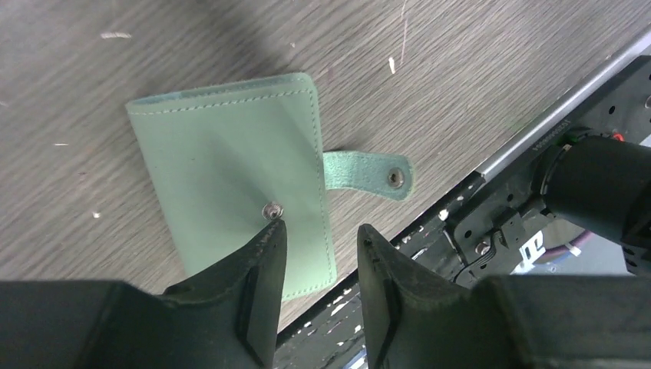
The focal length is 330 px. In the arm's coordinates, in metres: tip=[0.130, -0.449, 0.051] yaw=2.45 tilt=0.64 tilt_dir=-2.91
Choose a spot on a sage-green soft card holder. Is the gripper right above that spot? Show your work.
Sage-green soft card holder: at (229, 136)
Where the gripper would land: (308, 213)
Error right in the picture: about -0.034 m
Error up in the picture: about 0.041 m
Picture right, in the arm's axes = (cos(yaw), sin(yaw)) = (cos(2.45), sin(2.45)) = (-0.770, 0.638)
Picture up, in the arm's axes = (-sin(yaw), cos(yaw)) = (-0.638, -0.770)
Move = error right * picture right + error up * picture up = -0.034 * (-0.770, 0.638) + 0.041 * (-0.638, -0.770) = (0.000, -0.053) m
Target = tip + move = (0.130, -0.449) + (0.000, -0.053) = (0.130, -0.502) m
Length of the move = sqrt(0.000^2 + (-0.053)^2) = 0.053 m
Lined up (within 0.02 m)? 0.053 >= 0.02, so no
